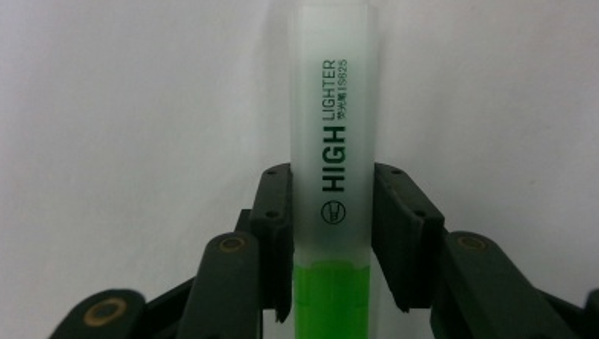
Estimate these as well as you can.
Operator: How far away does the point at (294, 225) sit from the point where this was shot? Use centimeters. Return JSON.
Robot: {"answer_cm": 8.9}
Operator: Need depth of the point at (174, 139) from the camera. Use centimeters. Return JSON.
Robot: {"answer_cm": 12.3}
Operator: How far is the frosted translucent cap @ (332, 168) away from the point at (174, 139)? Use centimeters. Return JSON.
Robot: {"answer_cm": 6.8}
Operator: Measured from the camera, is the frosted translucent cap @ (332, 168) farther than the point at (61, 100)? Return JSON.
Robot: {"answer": false}
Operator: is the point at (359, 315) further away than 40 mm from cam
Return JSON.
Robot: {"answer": true}
